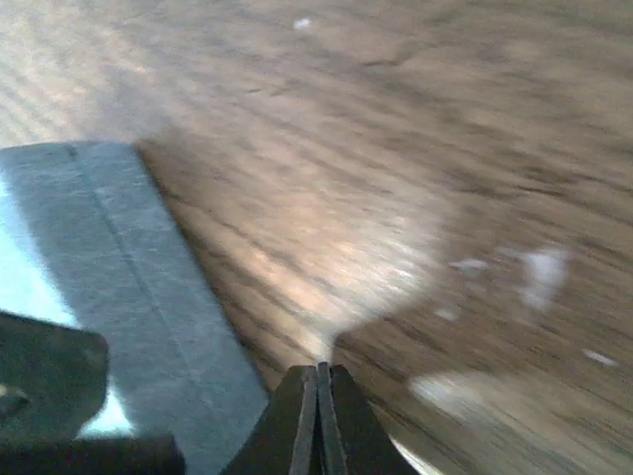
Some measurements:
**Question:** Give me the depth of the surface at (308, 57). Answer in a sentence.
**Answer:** Judging by eye, the surface at (308, 57) is 0.084 metres from the camera.

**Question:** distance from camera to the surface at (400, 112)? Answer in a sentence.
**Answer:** Looking through the camera, the surface at (400, 112) is about 0.076 metres away.

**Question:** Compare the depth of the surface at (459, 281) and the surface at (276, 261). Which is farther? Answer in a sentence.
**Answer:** For the surface at (459, 281) versus the surface at (276, 261), the deeper object is the surface at (276, 261).

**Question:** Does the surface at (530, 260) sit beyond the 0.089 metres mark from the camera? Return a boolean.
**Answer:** false

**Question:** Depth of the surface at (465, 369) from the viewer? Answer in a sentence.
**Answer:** From the lens, the surface at (465, 369) is about 0.081 metres away.

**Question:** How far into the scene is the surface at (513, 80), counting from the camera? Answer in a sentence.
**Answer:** Seen from the camera, the surface at (513, 80) lies at a depth of 0.065 metres.

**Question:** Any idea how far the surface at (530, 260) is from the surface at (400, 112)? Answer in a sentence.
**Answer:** The distance from the surface at (530, 260) to the surface at (400, 112) is 0.032 metres.

